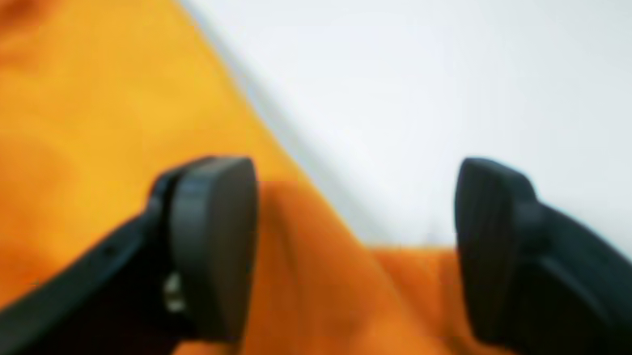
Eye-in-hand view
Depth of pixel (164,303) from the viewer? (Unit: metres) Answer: 0.088
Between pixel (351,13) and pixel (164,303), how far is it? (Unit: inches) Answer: 5.2
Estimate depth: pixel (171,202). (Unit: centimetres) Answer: 8.7
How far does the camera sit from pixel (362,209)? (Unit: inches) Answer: 5.8
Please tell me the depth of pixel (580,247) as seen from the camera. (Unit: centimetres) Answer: 7.1
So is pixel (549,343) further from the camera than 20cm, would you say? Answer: No
